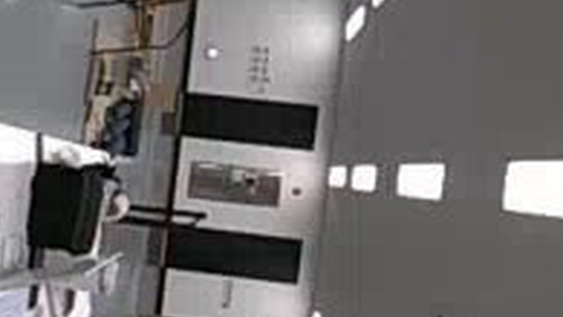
What's the distance to point (388, 292) from the camera position?
[A] 12.2 metres
[B] 6.1 metres
[C] 3.0 metres
B
What distance separates point (27, 260) from the camera?
[A] 0.7 metres
[B] 1.4 metres
[C] 2.7 metres
[D] 5.3 metres
B
Which has the lower depth value, point (38, 99) or point (76, 171)?
[A] point (76, 171)
[B] point (38, 99)
A
For this image, determine the depth of point (405, 292).
[A] 5.5 metres
[B] 3.3 metres
A
Compute the depth of point (114, 85) in camera coordinates.
[A] 9.3 metres
[B] 5.2 metres
B
depth of point (134, 110)
[A] 2.6 metres
[B] 5.7 metres
B
Estimate the true distance between point (114, 85) and point (134, 110).
[A] 1.1 metres
[B] 0.5 metres
B
